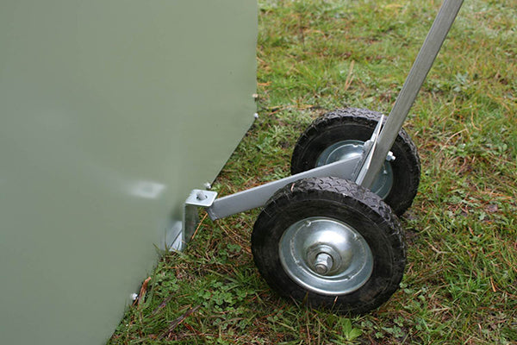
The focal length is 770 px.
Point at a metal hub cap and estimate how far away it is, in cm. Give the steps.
Location: (326, 256)
Opposite edges: (280, 240), (370, 272)
Size in the image = √((370 − 280)² + (272 − 240)²) = 96 px
Actual size ≈ 15.0 cm
Depth = focal length × actual size ÷ size in the image = 770 × 15.0 ÷ 96 = 120.3 cm
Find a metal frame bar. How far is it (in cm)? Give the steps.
Location: (272, 187)
Opposite edges: (207, 211), (360, 158)
Size in the image = √((360 − 207)² + (211 − 158)²) = 162 px
Actual size ≈ 26.8 cm
Depth = focal length × actual size ÷ size in the image = 770 × 26.8 ÷ 162 = 127.4 cm
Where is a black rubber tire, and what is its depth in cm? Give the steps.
Location: (339, 210)
Opposite edges: (260, 215), (405, 263)
Size in the image = √((405 − 260)² + (263 − 215)²) = 153 px
Actual size ≈ 23.1 cm
Depth = focal length × actual size ÷ size in the image = 770 × 23.1 ÷ 153 = 116.3 cm
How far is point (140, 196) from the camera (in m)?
1.191
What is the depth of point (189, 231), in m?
1.363
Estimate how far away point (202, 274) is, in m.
1.322
